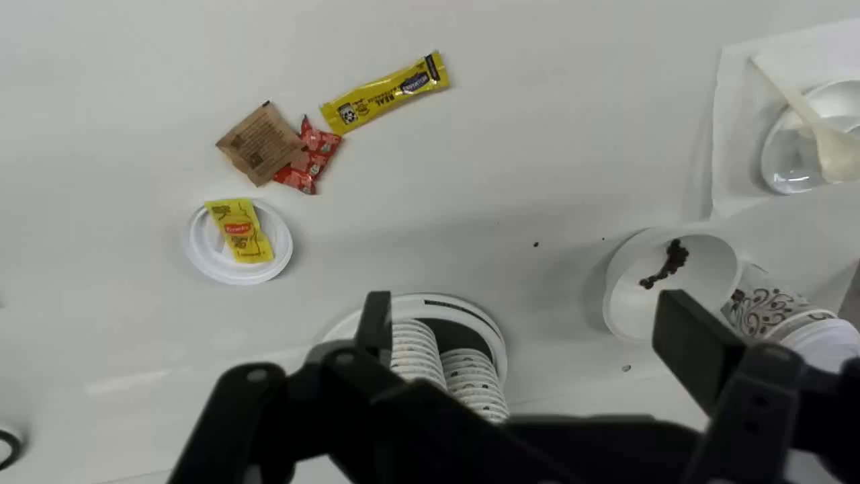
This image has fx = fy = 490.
Let's figure out how wide the yellow packet is. Tell me briefly.
Looks like 2.7 cm.

Guess how far the white lid is from the lens. Answer in a sentence.
I'd say 45.9 cm.

The yellow packet — real length? Tell me briefly.
around 11.0 cm

How far off is the white lid at (201,248) from the yellow packet at (385,93)? Tell me briefly.
~22.5 cm

Could you estimate how far the yellow packet is from the camera? Tell me briefly.
Estimated at 40.4 cm.

